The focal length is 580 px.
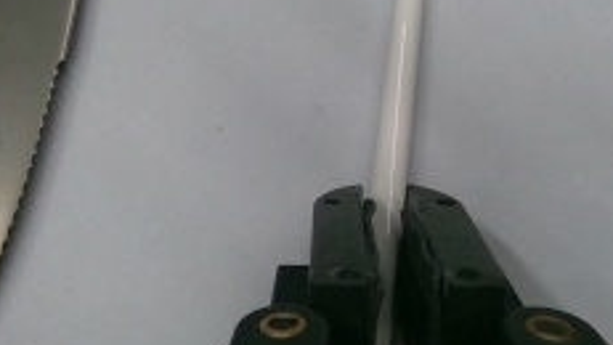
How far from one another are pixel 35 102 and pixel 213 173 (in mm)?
42

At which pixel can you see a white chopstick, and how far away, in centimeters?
(404, 72), 12.0 centimeters

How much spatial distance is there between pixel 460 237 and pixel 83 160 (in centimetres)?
7.8

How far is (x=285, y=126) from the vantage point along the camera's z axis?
11.8 cm

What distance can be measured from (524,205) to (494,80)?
2.7cm

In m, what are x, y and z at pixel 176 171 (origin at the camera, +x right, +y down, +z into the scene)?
(-0.026, 0.000, 0.116)

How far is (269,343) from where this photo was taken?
0.212 feet

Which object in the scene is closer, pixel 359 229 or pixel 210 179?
pixel 359 229

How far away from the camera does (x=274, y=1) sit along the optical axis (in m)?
0.13

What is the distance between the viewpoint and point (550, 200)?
0.11m

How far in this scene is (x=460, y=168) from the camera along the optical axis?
11.3cm

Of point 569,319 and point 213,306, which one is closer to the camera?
point 569,319

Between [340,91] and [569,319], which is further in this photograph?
[340,91]

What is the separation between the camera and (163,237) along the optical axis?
11.1 cm

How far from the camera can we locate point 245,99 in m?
0.12

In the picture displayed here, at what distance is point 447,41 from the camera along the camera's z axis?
0.12 m

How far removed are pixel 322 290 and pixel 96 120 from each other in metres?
0.07

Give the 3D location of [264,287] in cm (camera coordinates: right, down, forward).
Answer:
(-0.8, 2.1, 10.6)
